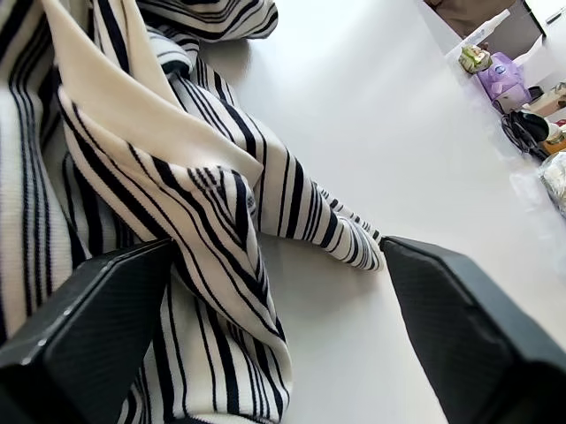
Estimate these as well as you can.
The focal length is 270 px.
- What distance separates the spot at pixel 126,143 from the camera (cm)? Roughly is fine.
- 8 centimetres
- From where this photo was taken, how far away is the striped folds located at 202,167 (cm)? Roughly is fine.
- 8 centimetres
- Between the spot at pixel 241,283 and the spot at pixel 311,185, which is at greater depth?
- The spot at pixel 311,185
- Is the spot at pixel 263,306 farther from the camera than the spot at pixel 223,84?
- Nope
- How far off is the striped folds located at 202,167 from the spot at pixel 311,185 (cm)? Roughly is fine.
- 7 centimetres
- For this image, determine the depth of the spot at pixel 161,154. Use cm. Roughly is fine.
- 8 centimetres
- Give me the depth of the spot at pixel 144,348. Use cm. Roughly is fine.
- 8 centimetres
